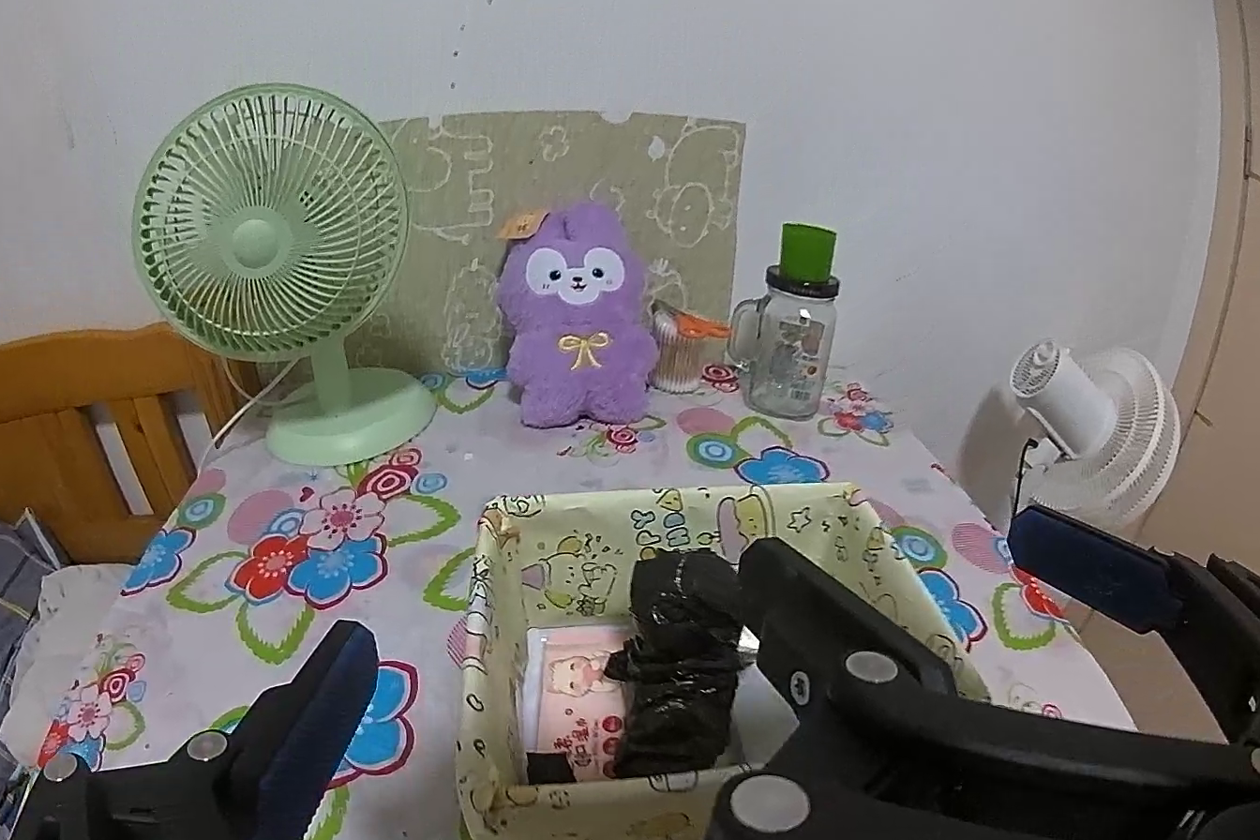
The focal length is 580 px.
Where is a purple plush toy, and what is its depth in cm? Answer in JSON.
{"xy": [570, 283], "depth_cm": 50.0}
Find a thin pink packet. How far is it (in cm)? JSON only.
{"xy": [585, 707], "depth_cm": 23.7}
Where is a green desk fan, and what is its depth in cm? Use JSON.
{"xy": [268, 229], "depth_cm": 32.0}
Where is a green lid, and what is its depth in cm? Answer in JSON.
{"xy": [804, 246], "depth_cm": 46.1}
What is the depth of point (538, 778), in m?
0.209
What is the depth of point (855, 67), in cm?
47.0
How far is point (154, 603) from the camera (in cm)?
32.4
